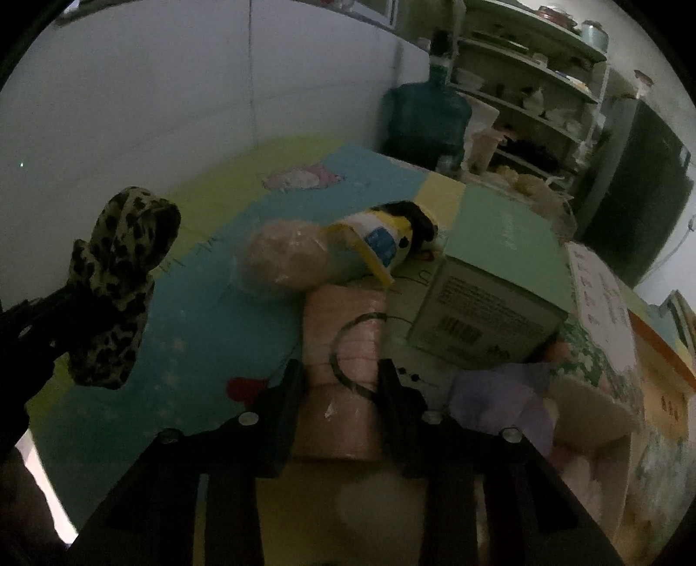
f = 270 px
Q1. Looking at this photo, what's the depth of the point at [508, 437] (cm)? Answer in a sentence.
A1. The point at [508, 437] has a depth from the camera of 6.3 cm.

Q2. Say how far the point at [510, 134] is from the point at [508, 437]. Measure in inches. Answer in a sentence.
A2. The real-world distance between the point at [510, 134] and the point at [508, 437] is approximately 77.0 in.

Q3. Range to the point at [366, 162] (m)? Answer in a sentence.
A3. From the lens, the point at [366, 162] is about 0.310 m away.

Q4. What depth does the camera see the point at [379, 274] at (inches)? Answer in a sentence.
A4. Relative to the camera, the point at [379, 274] sits at a depth of 5.4 in.

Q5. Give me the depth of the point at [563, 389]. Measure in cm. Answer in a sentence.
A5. The point at [563, 389] sits 7.8 cm from the camera.

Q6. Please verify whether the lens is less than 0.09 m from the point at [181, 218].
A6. no

